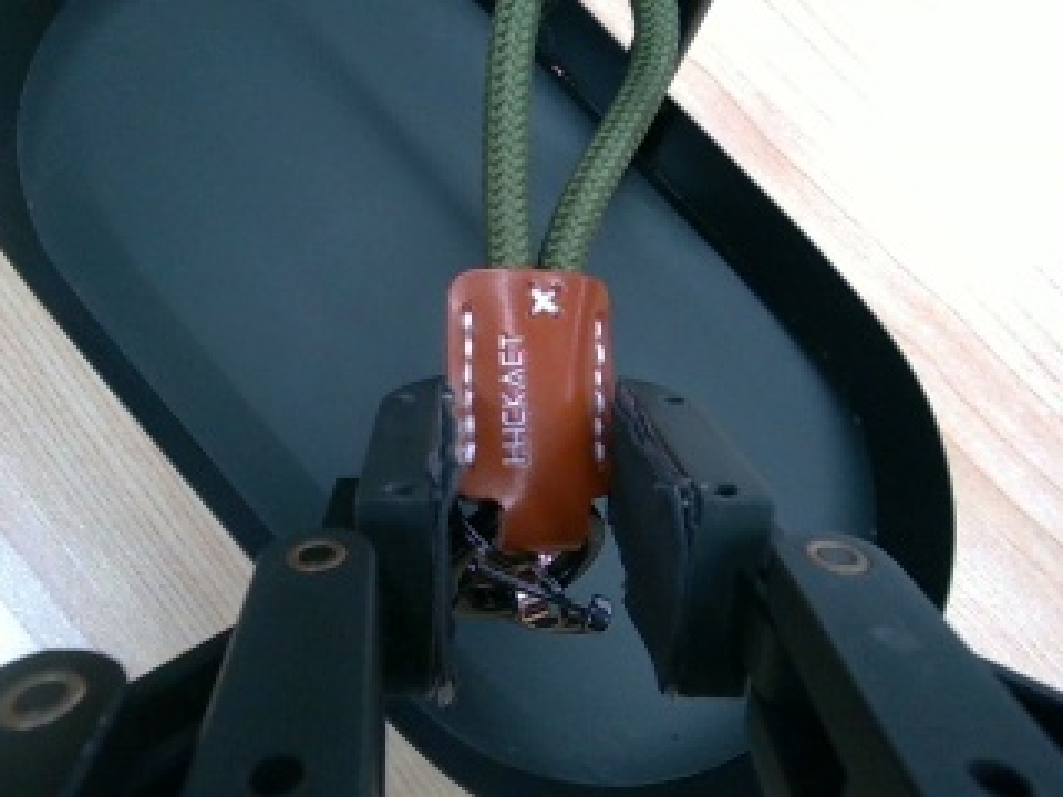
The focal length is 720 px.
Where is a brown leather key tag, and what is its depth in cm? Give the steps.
Pixel: (526, 313)
Endpoints: (529, 270), (529, 549)
Size in pixels = 549 − 270 = 279 px
Real size ≈ 3.8 cm
Depth = focal length × real size ÷ size in pixels = 720 × 3.8 ÷ 279 = 9.8 cm
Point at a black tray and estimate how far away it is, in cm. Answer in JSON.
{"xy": [220, 147], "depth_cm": 21.2}
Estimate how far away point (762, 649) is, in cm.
7.3
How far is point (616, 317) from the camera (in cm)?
20.7
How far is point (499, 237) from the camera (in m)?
0.109
